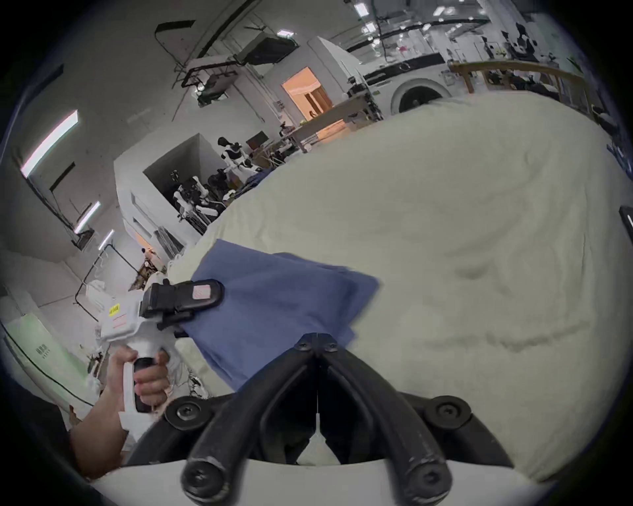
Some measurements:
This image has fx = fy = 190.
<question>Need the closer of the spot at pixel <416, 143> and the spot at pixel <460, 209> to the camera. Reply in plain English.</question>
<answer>Closer: the spot at pixel <460, 209></answer>
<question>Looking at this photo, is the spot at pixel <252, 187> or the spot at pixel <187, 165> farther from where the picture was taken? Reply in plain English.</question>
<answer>The spot at pixel <187, 165> is further away.</answer>
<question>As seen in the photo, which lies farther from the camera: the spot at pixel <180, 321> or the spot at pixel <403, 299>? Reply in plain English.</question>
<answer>The spot at pixel <180, 321> sits farther back.</answer>
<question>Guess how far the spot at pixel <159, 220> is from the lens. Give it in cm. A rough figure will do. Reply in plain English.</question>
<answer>I'd say 316 centimetres.</answer>
